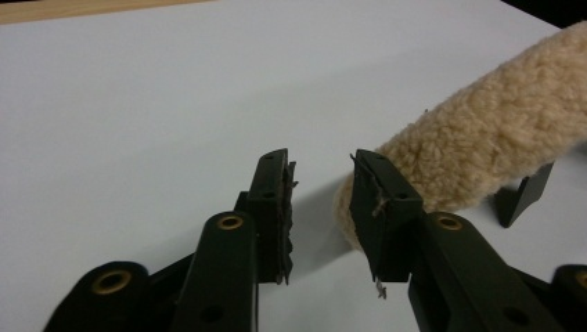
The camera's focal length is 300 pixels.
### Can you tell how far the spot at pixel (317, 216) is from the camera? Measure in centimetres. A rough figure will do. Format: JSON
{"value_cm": 18}

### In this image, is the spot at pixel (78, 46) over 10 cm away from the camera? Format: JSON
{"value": true}

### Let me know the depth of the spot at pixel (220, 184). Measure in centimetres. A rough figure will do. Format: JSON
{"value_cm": 18}

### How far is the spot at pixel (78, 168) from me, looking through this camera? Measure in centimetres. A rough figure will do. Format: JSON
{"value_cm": 18}

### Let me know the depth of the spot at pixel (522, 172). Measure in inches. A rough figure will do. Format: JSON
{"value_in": 3}

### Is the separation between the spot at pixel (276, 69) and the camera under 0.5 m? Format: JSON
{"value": true}

